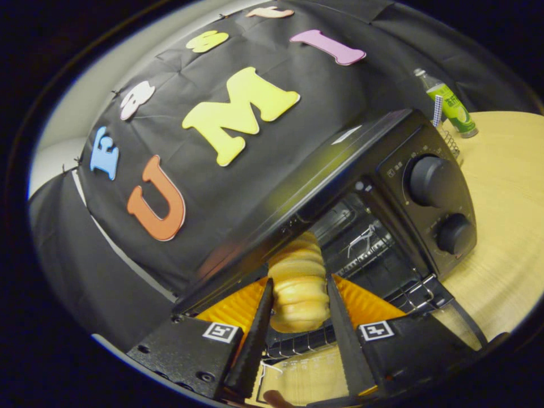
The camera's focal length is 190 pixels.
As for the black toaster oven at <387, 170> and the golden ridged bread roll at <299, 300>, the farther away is the golden ridged bread roll.
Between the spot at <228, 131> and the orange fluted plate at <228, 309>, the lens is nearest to the orange fluted plate at <228, 309>.
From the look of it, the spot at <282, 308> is 11.3 centimeters from the camera.
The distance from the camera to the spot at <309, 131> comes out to 49.3 centimeters.
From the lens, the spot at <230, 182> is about 56.6 centimeters away.
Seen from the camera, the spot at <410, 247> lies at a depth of 10.3 centimeters.
